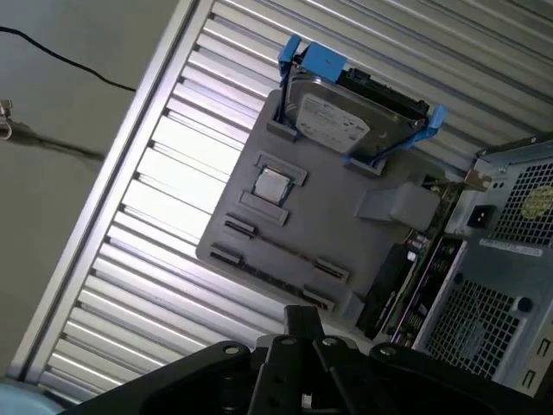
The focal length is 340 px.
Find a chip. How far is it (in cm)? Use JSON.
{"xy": [272, 183], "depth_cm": 36.5}
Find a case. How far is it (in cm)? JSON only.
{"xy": [510, 260], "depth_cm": 26.3}
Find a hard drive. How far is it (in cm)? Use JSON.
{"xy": [333, 121], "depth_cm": 28.4}
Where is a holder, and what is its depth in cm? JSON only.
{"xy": [346, 226], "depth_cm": 37.5}
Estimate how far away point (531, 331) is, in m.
0.218
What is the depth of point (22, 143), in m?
1.145
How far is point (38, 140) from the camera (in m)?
1.142
